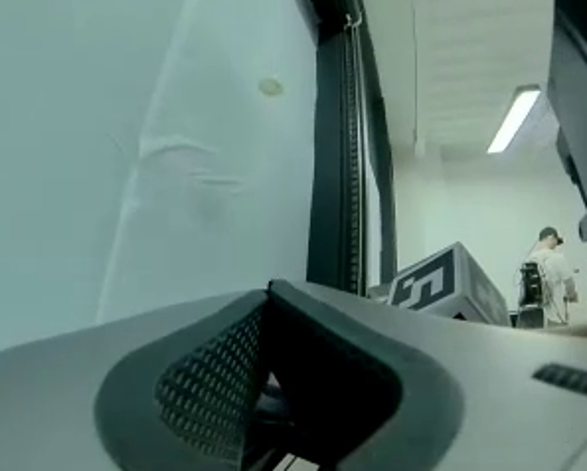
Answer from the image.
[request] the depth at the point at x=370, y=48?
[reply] 1664 millimetres from the camera.
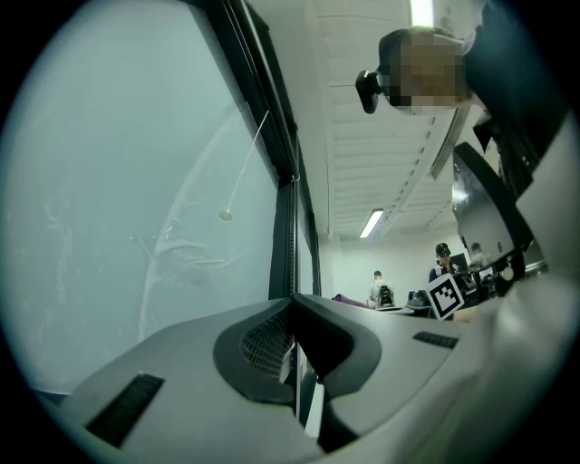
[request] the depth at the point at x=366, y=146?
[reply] 1420 millimetres from the camera.
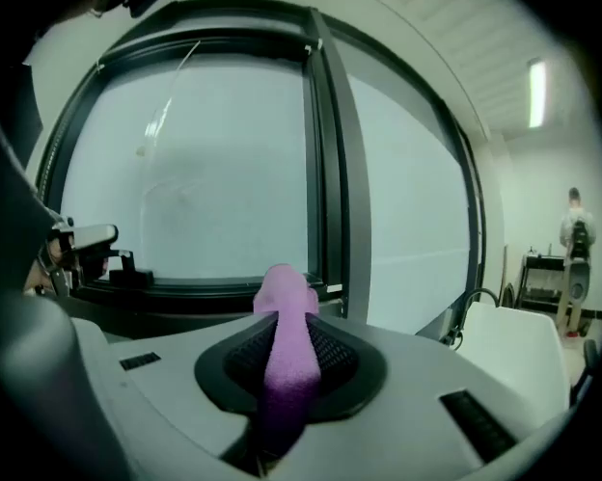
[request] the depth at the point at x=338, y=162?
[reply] 267 millimetres from the camera.
